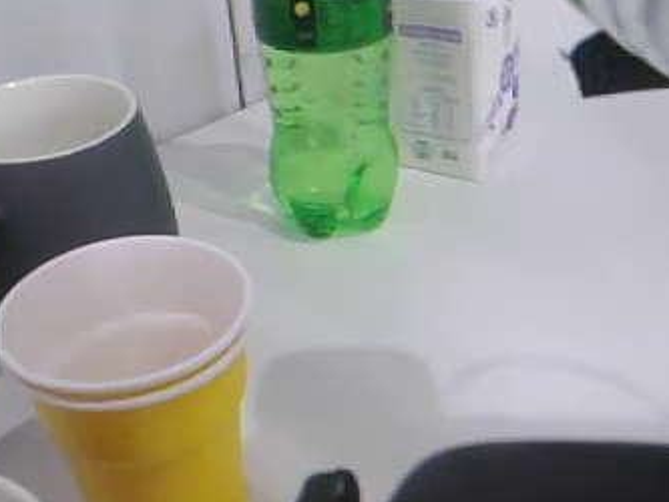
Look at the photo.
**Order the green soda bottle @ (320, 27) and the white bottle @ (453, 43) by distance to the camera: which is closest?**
green soda bottle

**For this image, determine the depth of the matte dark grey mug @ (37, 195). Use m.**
0.375

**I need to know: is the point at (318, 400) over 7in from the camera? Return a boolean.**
True

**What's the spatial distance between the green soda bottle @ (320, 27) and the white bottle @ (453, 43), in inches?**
4.0

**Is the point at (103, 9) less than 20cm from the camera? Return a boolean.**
False

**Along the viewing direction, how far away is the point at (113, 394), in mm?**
258

